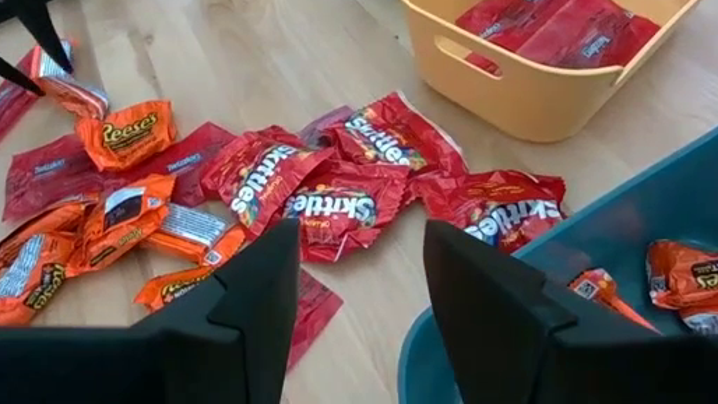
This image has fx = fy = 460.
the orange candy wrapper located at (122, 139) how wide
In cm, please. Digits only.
6.3
